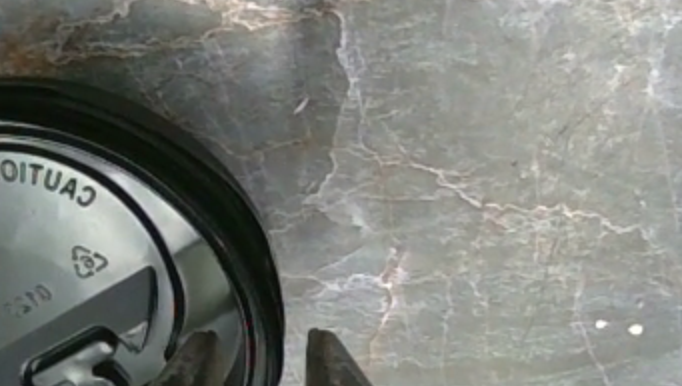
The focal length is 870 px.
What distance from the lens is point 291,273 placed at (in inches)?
7.13

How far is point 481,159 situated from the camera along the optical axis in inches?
6.54

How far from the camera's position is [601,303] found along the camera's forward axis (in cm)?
18.2

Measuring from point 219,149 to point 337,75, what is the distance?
0.090 ft

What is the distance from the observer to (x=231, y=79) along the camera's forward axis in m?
0.159

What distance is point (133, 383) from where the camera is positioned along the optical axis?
168 mm

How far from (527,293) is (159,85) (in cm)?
8.5

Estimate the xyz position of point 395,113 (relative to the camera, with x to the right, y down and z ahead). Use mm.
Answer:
(9, -15, 162)

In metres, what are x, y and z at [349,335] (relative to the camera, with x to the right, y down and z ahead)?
(0.001, 0.031, 0.189)

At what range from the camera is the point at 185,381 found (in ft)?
0.370

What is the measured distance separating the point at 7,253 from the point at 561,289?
11.0 cm

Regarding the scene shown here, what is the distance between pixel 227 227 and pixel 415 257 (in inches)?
1.80

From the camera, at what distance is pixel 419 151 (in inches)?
6.53

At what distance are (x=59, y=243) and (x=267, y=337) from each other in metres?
0.042

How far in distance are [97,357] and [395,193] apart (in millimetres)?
66

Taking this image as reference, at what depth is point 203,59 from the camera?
15.8 centimetres

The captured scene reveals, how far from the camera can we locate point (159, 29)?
0.509 ft

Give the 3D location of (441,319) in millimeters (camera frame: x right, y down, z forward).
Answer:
(21, 27, 186)
